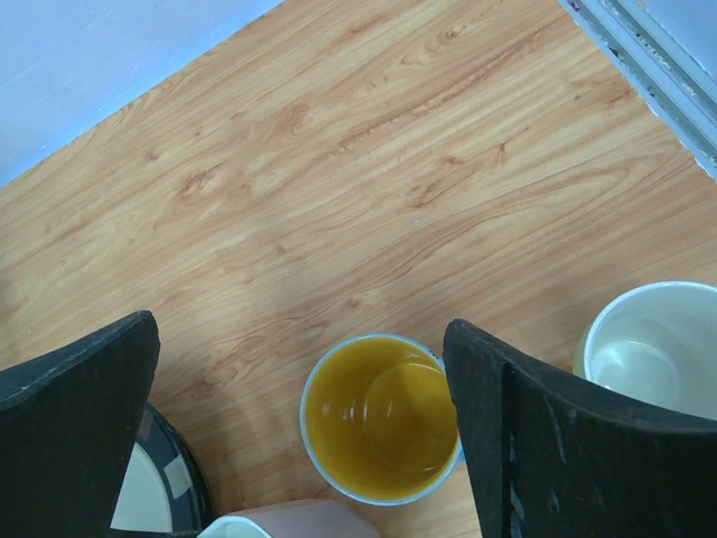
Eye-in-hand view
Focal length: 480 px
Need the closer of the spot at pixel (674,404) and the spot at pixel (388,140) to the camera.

The spot at pixel (674,404).

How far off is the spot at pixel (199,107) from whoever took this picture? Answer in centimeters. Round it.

~49 centimetres.

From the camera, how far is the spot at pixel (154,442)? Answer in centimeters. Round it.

~34 centimetres.

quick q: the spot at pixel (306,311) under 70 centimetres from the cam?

Yes.

